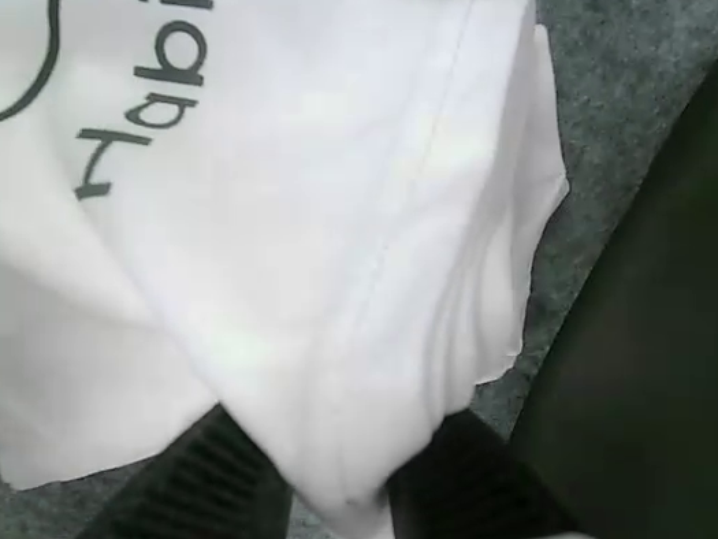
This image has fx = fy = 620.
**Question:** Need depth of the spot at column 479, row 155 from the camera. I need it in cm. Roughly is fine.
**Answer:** 11 centimetres

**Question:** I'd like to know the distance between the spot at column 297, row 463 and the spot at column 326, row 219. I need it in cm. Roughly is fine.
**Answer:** 4 centimetres

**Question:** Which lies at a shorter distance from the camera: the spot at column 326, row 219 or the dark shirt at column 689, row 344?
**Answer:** the spot at column 326, row 219

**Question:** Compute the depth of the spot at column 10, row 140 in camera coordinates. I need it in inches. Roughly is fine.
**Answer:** 5 inches

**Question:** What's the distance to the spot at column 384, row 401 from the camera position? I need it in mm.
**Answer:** 100 millimetres

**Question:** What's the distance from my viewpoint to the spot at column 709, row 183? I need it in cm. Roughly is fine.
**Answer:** 16 centimetres

